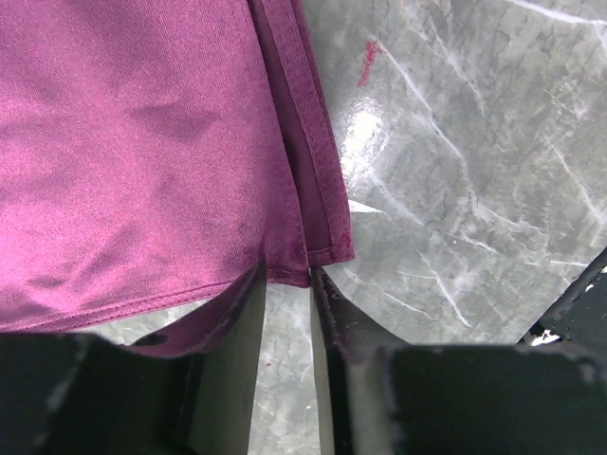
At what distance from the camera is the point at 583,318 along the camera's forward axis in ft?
0.586

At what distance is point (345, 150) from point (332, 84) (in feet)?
0.077

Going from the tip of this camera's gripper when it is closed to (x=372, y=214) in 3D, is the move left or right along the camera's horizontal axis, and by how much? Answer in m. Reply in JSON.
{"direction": "right", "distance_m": 0.034}

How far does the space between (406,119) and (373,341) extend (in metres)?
0.086

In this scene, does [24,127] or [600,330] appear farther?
[600,330]

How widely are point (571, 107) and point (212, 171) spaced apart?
0.426 feet

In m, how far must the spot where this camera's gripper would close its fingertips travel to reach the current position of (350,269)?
0.030

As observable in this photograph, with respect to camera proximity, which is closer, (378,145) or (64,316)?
(378,145)

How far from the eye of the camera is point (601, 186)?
0.477 feet

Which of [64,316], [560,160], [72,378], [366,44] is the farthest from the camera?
[64,316]

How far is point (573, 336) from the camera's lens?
0.604ft

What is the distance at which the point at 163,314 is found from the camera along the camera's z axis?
0.563 feet

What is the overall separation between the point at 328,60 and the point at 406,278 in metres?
0.097

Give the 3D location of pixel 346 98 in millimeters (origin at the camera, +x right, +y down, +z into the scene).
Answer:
(15, -45, 127)

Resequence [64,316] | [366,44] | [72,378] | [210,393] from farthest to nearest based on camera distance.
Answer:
[64,316]
[366,44]
[210,393]
[72,378]

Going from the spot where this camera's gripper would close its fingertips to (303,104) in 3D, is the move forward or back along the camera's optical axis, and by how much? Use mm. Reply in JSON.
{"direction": "back", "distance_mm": 25}

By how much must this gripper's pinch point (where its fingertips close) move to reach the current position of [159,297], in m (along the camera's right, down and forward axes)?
(-0.056, 0.011, 0.011)

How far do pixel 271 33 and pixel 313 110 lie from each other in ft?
0.088

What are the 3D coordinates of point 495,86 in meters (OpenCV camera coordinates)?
(0.066, -0.049, 0.126)

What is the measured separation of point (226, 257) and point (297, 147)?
0.054 metres

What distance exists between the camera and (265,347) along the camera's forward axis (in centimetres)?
18.5

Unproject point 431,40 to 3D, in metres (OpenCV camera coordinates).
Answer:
(0.042, -0.061, 0.119)

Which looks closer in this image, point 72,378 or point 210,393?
point 72,378

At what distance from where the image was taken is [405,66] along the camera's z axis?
12.3cm

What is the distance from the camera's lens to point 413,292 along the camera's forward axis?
0.170 metres

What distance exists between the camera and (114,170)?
0.440ft

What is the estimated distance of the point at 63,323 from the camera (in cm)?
16.4
